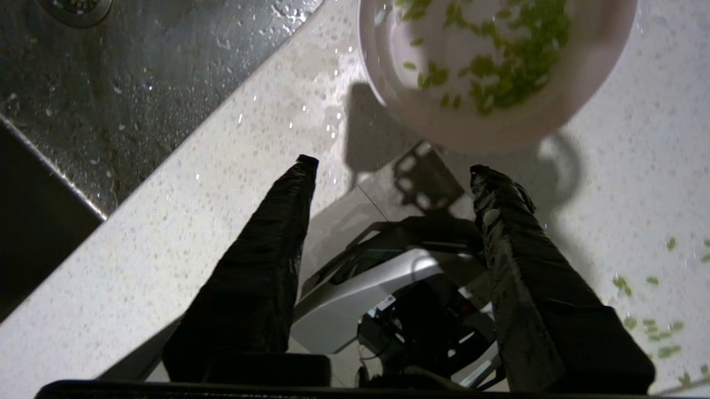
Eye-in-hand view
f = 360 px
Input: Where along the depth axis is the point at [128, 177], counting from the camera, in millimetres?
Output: 546 millimetres
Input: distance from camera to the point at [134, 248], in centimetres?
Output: 29.2 centimetres
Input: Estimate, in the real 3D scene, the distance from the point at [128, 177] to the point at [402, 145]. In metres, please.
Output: 0.488 metres
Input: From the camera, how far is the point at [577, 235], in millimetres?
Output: 235 millimetres
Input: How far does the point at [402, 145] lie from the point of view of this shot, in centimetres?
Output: 23.2 centimetres
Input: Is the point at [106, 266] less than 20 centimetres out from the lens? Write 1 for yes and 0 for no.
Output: 0
